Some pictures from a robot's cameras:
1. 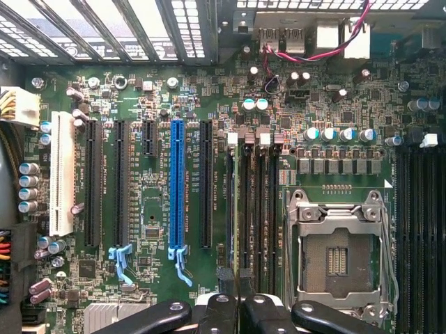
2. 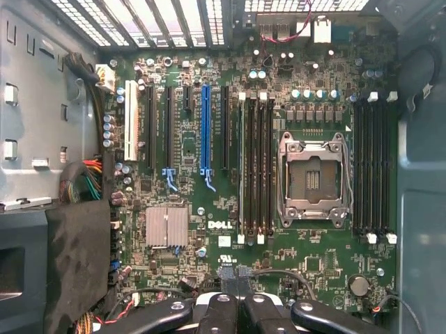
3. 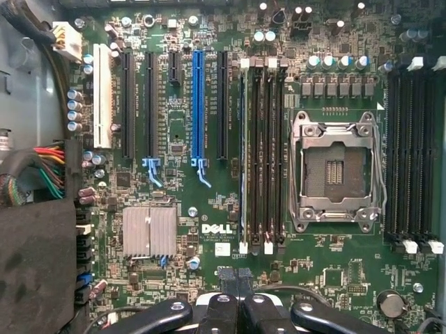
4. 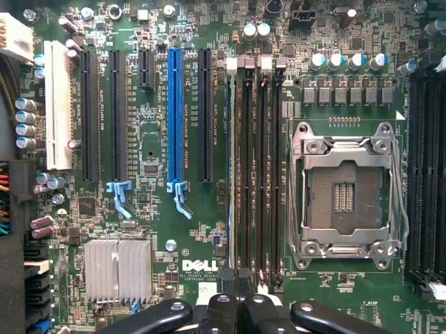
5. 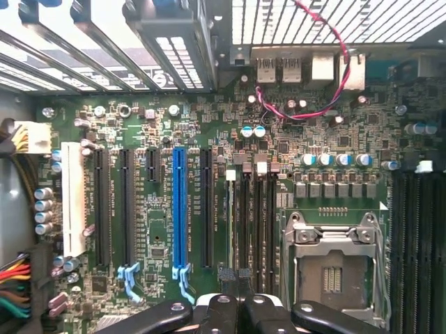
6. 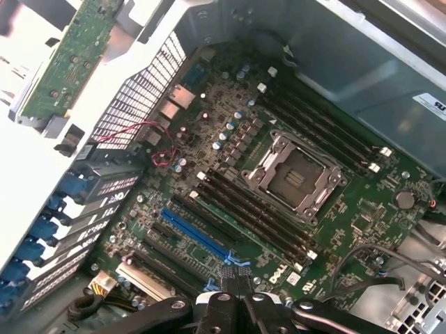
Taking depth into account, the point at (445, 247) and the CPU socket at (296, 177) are 8 inches apart.
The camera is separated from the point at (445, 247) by 13 inches.
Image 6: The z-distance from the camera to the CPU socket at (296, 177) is 12 inches.
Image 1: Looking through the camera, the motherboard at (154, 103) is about 8 inches away.
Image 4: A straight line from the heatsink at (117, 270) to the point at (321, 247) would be 6 inches long.
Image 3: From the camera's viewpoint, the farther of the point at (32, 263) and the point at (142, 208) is the point at (142, 208).
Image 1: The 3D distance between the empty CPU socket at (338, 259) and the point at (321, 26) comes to 6 inches.
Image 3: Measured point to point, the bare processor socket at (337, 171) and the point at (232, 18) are 6 inches apart.
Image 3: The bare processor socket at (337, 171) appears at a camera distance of 9 inches.
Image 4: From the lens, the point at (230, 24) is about 8 inches away.
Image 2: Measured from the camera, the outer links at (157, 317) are 3 inches away.
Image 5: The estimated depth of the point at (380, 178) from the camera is 8 inches.
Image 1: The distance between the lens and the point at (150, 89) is 8 inches.
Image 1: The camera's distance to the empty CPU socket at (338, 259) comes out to 8 inches.
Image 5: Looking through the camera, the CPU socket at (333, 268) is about 8 inches away.
